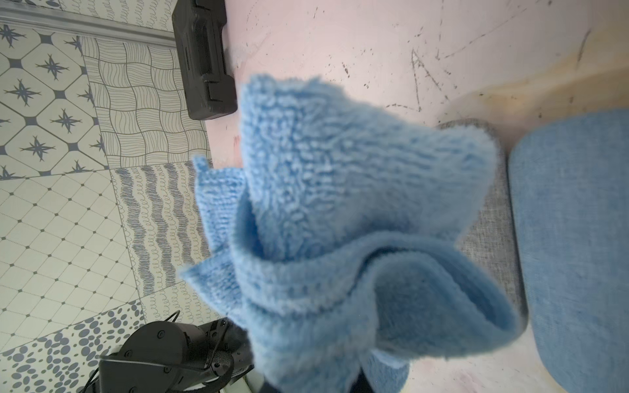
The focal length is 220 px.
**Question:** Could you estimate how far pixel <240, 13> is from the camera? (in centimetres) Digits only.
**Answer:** 41.2

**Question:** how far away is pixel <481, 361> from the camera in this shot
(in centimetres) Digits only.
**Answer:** 20.0

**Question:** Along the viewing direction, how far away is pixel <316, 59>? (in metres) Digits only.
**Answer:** 0.289

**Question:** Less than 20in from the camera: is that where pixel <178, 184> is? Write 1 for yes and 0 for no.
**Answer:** 0

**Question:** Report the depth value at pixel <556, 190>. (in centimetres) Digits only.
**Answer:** 12.3

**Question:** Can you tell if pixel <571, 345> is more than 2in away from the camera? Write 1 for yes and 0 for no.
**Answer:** 1

